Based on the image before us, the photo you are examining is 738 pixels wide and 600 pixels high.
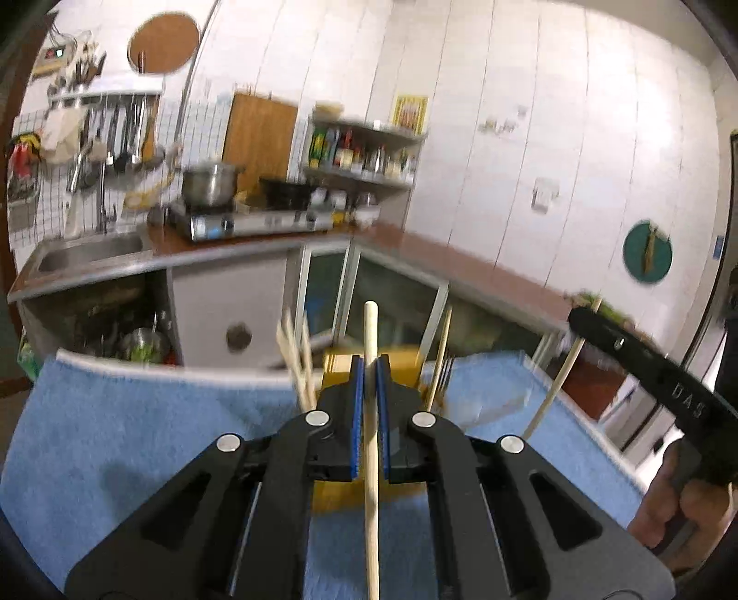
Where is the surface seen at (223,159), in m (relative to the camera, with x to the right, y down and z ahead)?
(-0.744, -0.695, 1.211)

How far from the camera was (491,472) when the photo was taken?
0.063m

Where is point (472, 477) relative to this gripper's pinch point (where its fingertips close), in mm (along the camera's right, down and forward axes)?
(25, 9, -75)

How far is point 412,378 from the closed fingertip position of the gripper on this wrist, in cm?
17.2

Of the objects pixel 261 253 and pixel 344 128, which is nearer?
pixel 261 253

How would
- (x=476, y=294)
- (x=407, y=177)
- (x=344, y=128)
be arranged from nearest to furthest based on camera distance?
(x=476, y=294) < (x=344, y=128) < (x=407, y=177)

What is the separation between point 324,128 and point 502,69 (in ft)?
3.984

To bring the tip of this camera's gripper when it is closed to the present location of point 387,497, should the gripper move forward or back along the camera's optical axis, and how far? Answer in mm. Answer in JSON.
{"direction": "forward", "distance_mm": 132}

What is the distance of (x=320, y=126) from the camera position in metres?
1.563

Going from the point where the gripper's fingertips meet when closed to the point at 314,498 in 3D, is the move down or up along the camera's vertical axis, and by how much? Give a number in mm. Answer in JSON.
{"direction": "down", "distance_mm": 156}

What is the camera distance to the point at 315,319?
148.7 cm

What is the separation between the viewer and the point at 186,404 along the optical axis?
0.319 m

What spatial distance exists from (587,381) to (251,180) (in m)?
1.976

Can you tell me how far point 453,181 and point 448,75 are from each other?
30.51 inches

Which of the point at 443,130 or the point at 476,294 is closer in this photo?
the point at 476,294

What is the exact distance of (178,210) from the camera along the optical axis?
934 millimetres

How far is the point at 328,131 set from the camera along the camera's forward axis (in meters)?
1.569

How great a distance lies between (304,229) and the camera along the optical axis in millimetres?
1239

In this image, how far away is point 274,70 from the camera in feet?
3.838

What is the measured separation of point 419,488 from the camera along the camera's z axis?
0.275m

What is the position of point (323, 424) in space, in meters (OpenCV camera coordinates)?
(-0.013, 0.038, 0.077)

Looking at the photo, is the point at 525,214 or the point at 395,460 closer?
the point at 395,460

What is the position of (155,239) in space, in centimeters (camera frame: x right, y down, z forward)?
(-80.1, -20.4, 83.6)

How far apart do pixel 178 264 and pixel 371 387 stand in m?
0.944

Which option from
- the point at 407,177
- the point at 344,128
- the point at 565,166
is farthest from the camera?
the point at 407,177

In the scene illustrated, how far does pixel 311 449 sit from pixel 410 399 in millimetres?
39

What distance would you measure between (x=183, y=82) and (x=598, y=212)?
2.195m
